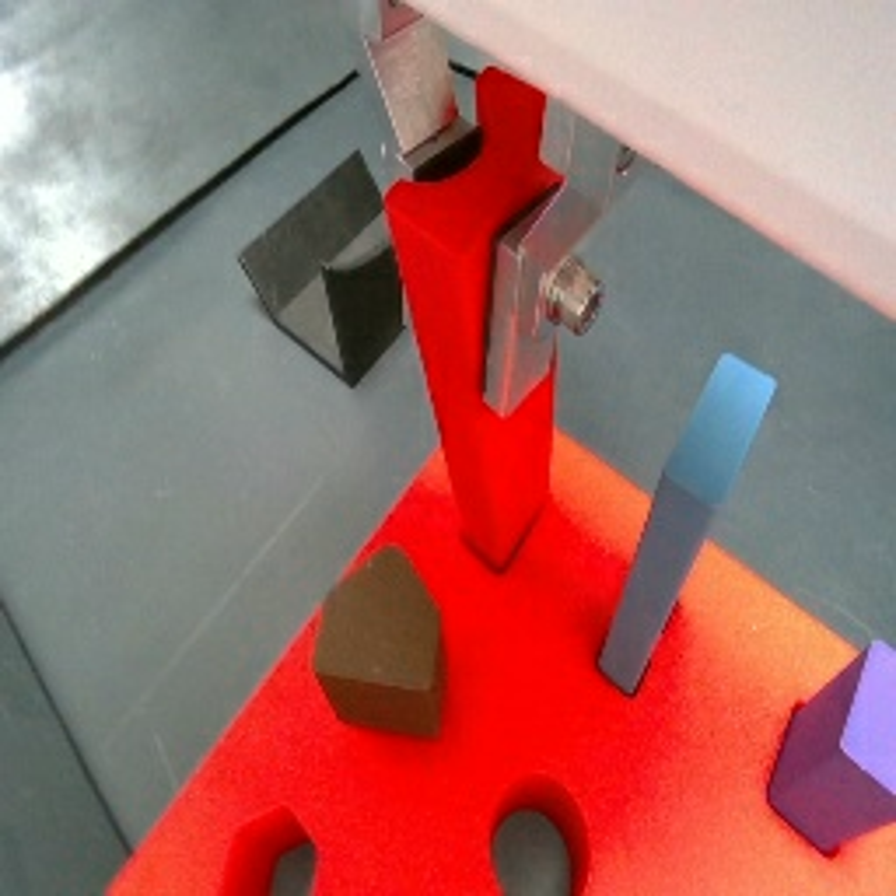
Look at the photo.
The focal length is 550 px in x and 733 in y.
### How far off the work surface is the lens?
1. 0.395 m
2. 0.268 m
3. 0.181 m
2

